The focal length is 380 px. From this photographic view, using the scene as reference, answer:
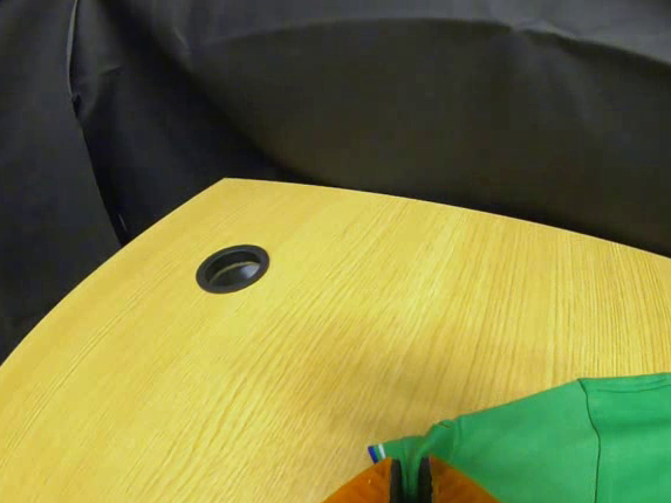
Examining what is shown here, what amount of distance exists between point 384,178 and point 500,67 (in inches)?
5.67

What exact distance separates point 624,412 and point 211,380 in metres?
0.203

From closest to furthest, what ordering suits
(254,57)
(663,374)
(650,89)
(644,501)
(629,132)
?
(644,501) < (663,374) < (650,89) < (629,132) < (254,57)

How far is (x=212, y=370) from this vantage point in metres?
0.169

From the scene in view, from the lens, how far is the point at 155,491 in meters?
0.113

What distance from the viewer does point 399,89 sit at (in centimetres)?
26.1

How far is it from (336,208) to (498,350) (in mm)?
182

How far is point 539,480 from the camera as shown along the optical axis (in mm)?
107

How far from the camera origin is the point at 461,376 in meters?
0.151

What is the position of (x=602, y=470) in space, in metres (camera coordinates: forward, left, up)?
(0.101, -0.109, -0.102)

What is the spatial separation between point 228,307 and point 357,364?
0.089m

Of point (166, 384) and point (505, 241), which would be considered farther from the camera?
point (505, 241)

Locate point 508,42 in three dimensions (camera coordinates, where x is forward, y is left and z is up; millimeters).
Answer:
(200, -103, 170)

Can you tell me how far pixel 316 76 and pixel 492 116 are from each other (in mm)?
145

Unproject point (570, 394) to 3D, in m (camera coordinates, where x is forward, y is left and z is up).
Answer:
(0.138, -0.109, -0.074)

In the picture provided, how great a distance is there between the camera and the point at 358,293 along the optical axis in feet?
0.674

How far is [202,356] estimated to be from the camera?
17.8 centimetres

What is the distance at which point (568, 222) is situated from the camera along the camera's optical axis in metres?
0.257

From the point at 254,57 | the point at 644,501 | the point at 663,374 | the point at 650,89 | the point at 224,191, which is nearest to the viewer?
the point at 644,501

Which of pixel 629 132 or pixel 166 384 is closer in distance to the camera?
pixel 166 384

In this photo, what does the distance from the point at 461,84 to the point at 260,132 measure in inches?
7.58

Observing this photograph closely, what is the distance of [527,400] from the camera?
0.460ft

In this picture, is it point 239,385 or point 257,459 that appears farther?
point 239,385
